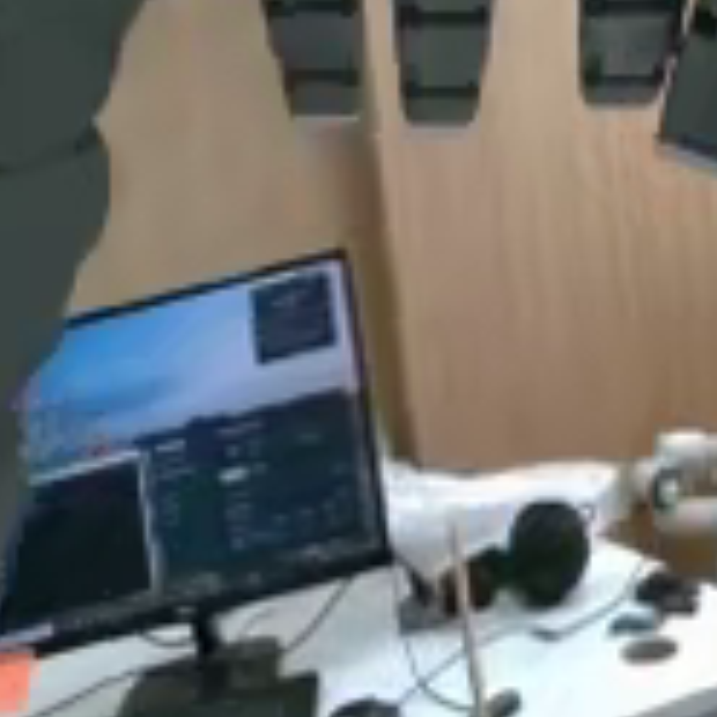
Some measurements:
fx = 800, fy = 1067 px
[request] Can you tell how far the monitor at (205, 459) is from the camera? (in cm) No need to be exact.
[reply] about 105 cm
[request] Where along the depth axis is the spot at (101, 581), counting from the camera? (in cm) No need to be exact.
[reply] about 103 cm
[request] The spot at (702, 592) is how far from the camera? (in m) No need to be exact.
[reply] about 0.94 m
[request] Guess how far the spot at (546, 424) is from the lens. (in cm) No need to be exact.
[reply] about 271 cm
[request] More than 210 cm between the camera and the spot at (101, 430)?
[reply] no
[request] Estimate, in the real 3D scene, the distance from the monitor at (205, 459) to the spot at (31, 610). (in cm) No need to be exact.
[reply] about 26 cm
